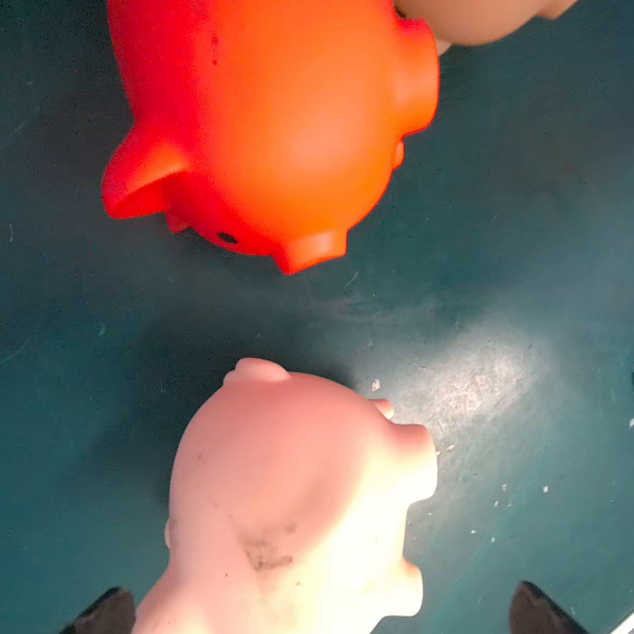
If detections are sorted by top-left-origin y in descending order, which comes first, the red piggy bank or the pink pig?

The pink pig

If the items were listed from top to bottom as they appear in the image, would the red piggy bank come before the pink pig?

Yes

